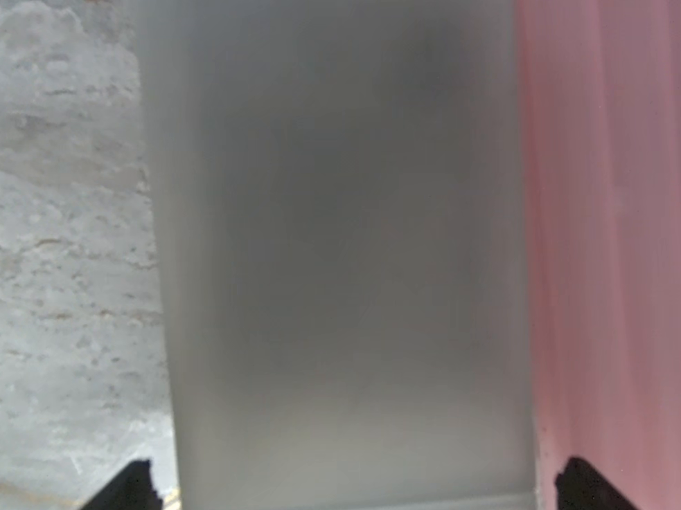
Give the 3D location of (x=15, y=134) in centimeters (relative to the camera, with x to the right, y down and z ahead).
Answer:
(-7.4, -2.6, 10.9)

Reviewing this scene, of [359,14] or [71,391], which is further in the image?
[71,391]

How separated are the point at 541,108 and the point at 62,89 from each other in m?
0.11

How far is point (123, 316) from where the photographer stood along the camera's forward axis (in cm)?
11.3

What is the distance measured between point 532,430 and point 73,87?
125 mm

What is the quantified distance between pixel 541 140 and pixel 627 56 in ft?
0.09

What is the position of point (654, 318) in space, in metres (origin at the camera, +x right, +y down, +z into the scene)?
(0.078, 0.014, 0.112)

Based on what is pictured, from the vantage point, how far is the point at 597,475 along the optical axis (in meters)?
0.09

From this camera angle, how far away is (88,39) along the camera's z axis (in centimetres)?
10.6

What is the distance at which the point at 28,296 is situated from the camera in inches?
4.44

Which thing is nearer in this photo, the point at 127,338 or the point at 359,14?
the point at 359,14

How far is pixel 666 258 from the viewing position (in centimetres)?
11.0

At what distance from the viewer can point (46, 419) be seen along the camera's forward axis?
11.6 cm

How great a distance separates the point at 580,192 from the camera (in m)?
0.11

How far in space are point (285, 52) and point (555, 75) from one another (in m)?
0.06

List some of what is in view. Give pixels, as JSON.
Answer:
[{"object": "frosted grey case", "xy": [341, 179]}]

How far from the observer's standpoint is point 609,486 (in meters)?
0.09
